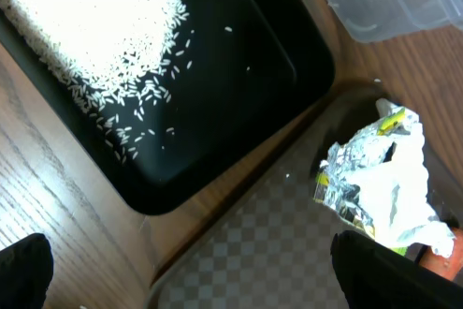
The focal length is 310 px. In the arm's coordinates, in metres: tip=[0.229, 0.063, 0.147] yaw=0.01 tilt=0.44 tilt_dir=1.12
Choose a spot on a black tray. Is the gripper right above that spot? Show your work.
Black tray: at (232, 104)
Where the gripper would land: (150, 169)
Gap right in the picture ≈ 0.068 m
Gap up in the picture ≈ 0.053 m
Picture right, in the arm's axes = (cos(yaw), sin(yaw)) = (cos(0.01), sin(0.01)) = (1.000, 0.010)
Picture up, in the arm's axes = (-sin(yaw), cos(yaw)) = (-0.010, 1.000)
Move = gap right × picture right + gap up × picture up = 0.068 × (1.000, 0.010) + 0.053 × (-0.010, 1.000) = (0.067, 0.054) m
Goal = tip + move = (0.229, 0.063) + (0.067, 0.054) = (0.296, 0.117) m
Length of the move = √(0.067² + 0.054²) = 0.086 m
Lined up (within 0.02 m)? 0.086 ≥ 0.02, so no
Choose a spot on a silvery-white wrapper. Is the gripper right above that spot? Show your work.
Silvery-white wrapper: at (373, 191)
Where the gripper would land: (150, 169)
Gap right in the picture ≈ 0.182 m
Gap up in the picture ≈ -0.018 m
Picture right, in the arm's axes = (cos(yaw), sin(yaw)) = (cos(0.01), sin(0.01)) = (1.000, 0.010)
Picture up, in the arm's axes = (-sin(yaw), cos(yaw)) = (-0.010, 1.000)
Move = gap right × picture right + gap up × picture up = 0.182 × (1.000, 0.010) + (-0.018) × (-0.010, 1.000) = (0.182, -0.016) m
Goal = tip + move = (0.229, 0.063) + (0.182, -0.016) = (0.411, 0.047) m
Length of the move = √(0.182² + (-0.016)²) = 0.183 m
Lined up (within 0.02 m)? 0.183 ≥ 0.02, so no
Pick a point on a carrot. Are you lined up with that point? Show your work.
Carrot: at (446, 267)
Where the gripper would land: (150, 169)
Gap right in the picture ≈ 0.266 m
Gap up in the picture ≈ -0.093 m
Picture right, in the arm's axes = (cos(yaw), sin(yaw)) = (cos(0.01), sin(0.01)) = (1.000, 0.010)
Picture up, in the arm's axes = (-sin(yaw), cos(yaw)) = (-0.010, 1.000)
Move = gap right × picture right + gap up × picture up = 0.266 × (1.000, 0.010) + (-0.093) × (-0.010, 1.000) = (0.267, -0.090) m
Goal = tip + move = (0.229, 0.063) + (0.267, -0.090) = (0.496, -0.027) m
Length of the move = √(0.267² + (-0.090)²) = 0.282 m
Lined up (within 0.02 m)? 0.282 ≥ 0.02, so no
